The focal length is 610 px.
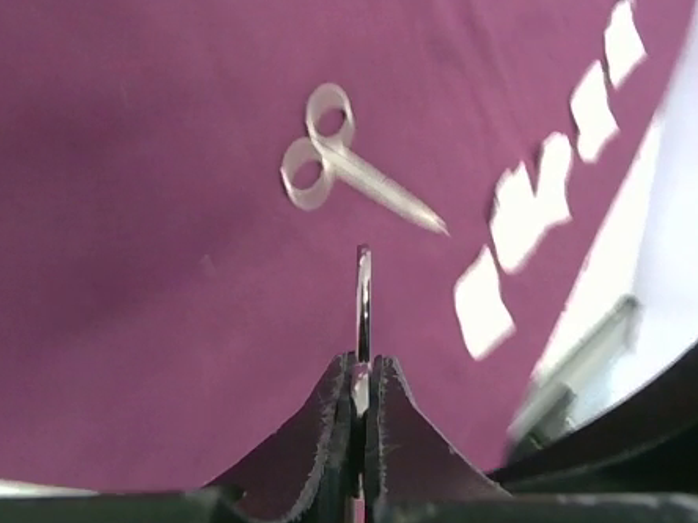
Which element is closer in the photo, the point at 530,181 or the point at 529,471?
the point at 529,471

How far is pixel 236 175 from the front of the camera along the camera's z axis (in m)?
0.260

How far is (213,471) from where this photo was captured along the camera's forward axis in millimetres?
302

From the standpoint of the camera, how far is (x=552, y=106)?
0.443m

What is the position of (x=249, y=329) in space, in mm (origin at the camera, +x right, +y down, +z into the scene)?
(-46, 31, 291)

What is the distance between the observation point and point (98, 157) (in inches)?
8.53

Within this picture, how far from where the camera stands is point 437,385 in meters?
0.443

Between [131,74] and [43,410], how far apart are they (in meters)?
0.124

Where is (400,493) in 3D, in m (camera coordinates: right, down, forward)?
(0.006, 0.027, 0.072)

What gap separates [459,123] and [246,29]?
0.534 feet

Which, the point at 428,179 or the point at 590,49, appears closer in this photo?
the point at 428,179

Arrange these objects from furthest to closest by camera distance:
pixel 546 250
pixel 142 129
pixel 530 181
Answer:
pixel 546 250
pixel 530 181
pixel 142 129

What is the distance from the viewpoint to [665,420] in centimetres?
14.2

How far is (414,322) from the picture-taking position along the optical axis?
39.4 cm

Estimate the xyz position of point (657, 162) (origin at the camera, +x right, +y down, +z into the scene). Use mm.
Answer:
(365, -117, 692)

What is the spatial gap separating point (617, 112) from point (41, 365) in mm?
501

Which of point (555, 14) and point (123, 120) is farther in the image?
point (555, 14)

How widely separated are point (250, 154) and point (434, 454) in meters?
0.198

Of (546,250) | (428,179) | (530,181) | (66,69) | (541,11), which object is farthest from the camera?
(546,250)

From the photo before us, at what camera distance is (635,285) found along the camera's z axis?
0.771 m

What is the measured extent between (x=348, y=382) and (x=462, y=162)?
0.282m

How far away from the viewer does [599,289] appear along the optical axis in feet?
2.188

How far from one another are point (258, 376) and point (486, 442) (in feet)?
1.021
